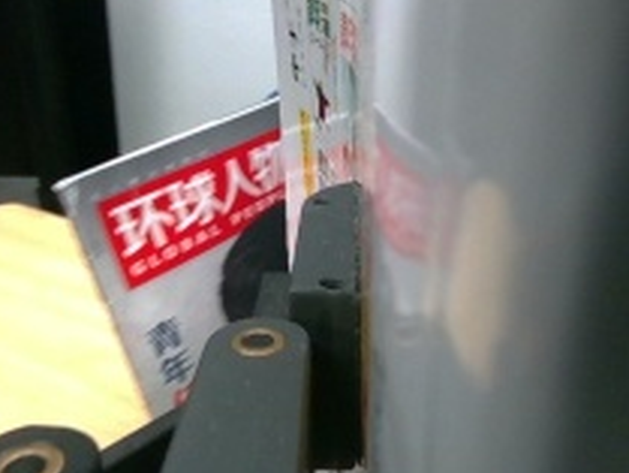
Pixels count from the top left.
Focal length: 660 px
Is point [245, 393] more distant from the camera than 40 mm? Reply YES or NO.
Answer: YES
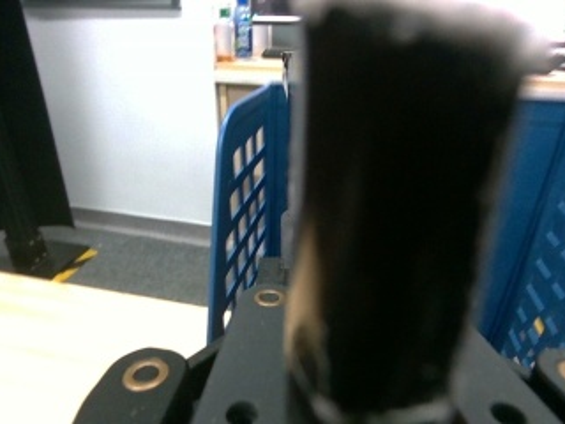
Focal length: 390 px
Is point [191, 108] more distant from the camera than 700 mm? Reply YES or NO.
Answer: YES
